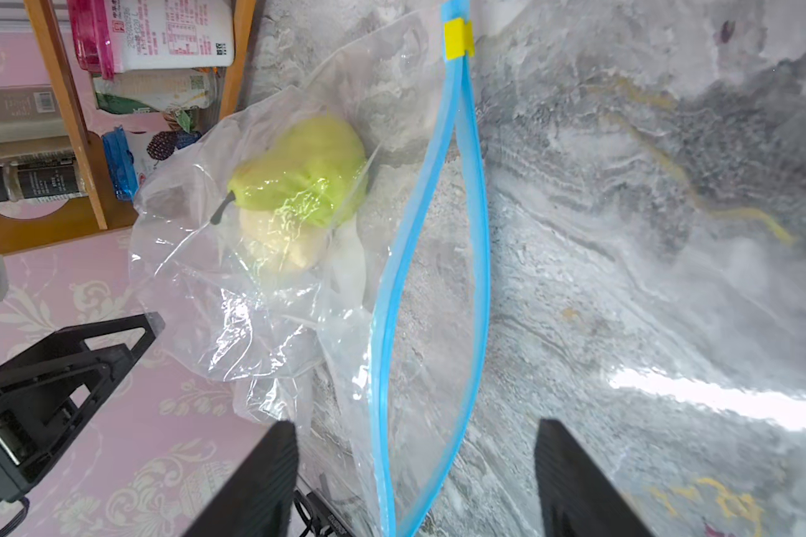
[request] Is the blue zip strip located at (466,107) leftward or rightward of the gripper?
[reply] right
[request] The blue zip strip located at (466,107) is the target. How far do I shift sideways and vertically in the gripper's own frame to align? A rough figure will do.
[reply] 0.02 m to the right, then 0.04 m up
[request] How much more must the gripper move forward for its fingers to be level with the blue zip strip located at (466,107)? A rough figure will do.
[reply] 0.12 m
